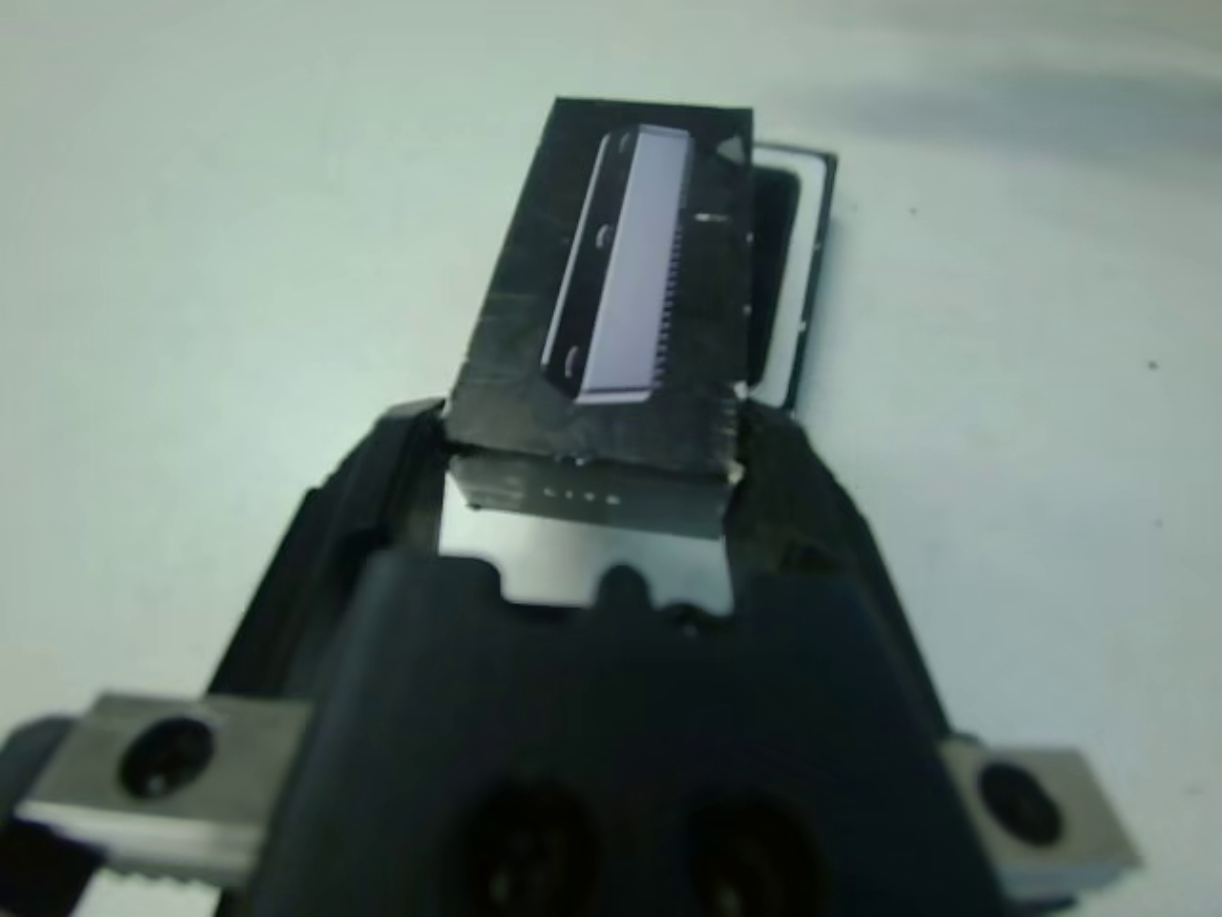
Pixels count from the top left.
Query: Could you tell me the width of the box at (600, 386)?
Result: 5.2 cm
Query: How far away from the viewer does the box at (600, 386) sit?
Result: 10.3 cm
